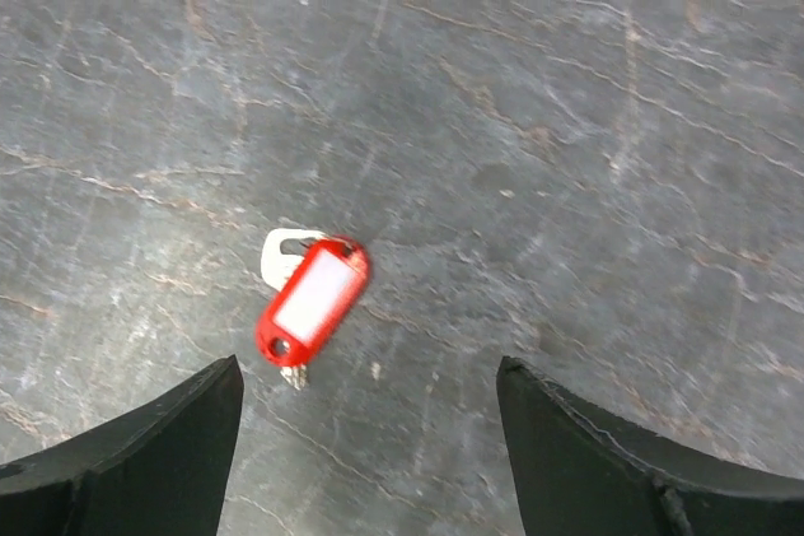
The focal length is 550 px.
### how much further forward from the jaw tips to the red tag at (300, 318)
Around 1.2 in forward.

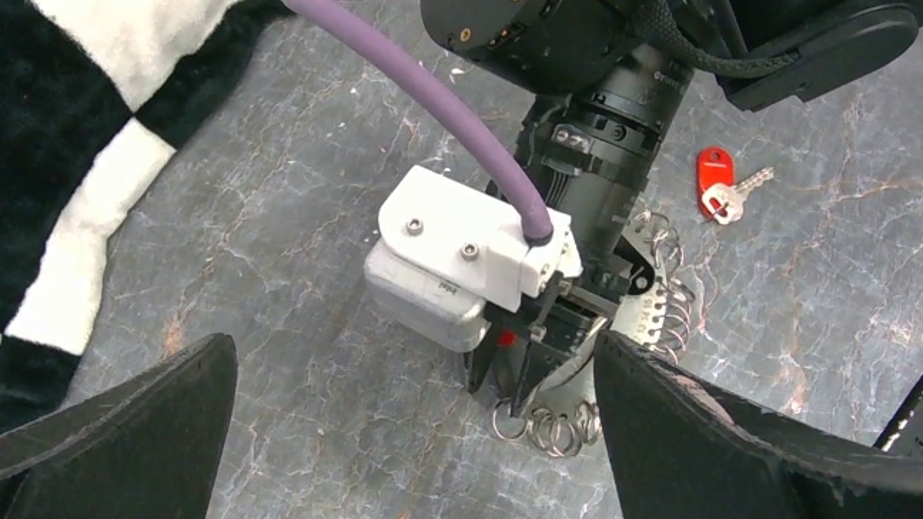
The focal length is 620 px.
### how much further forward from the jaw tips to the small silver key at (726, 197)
Around 7.6 in forward.

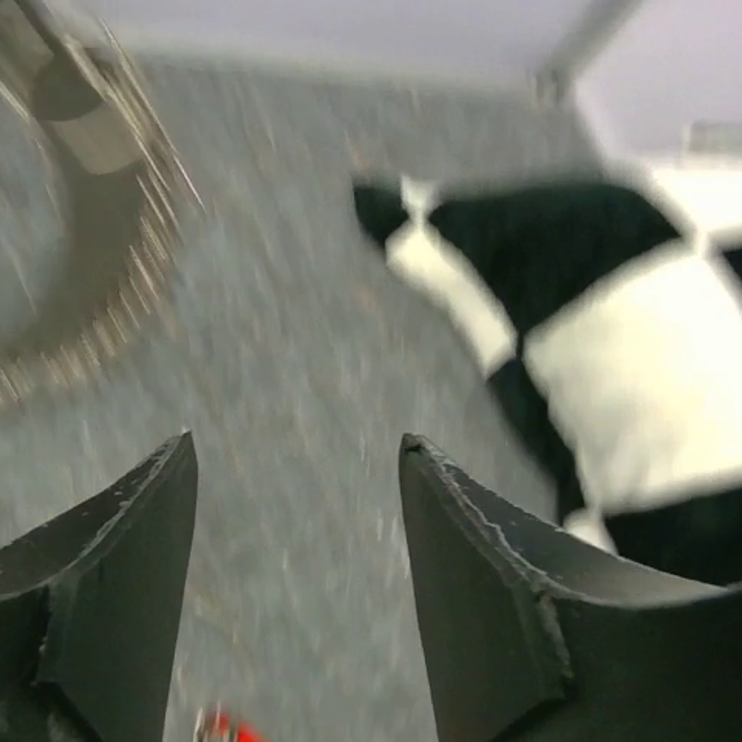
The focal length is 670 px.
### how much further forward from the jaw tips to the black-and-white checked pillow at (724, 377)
Around 7.2 in forward.

